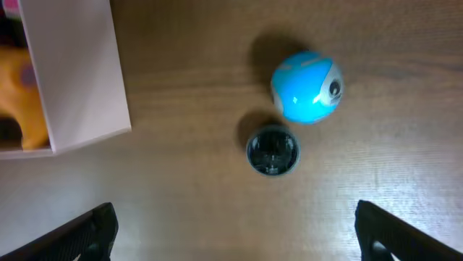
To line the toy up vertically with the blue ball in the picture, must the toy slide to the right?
Yes.
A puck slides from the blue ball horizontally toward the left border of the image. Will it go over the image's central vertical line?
Yes.
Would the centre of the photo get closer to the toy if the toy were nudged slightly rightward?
Yes.
